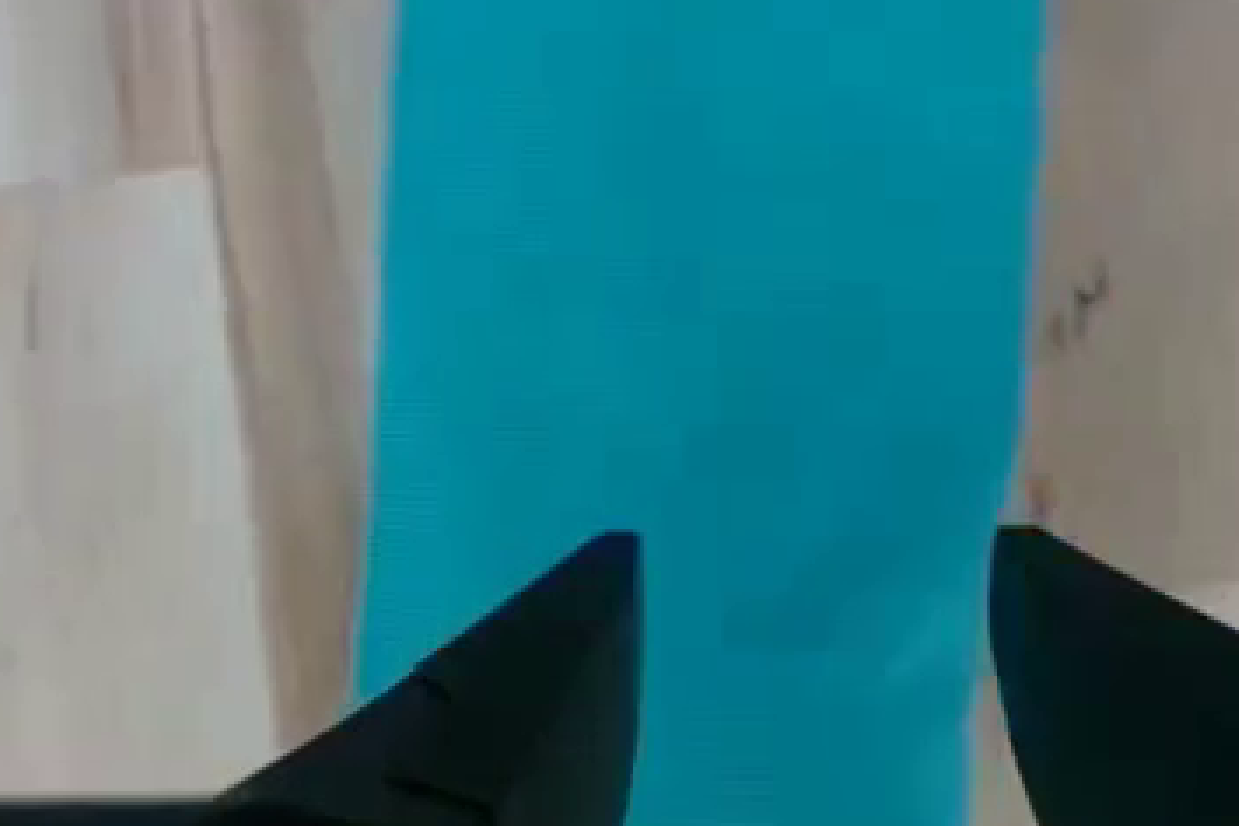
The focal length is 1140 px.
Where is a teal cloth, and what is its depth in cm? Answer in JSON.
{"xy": [722, 15], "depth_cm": 19.2}
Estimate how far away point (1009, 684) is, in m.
0.102
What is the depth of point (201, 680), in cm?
18.6
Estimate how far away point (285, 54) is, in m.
0.190
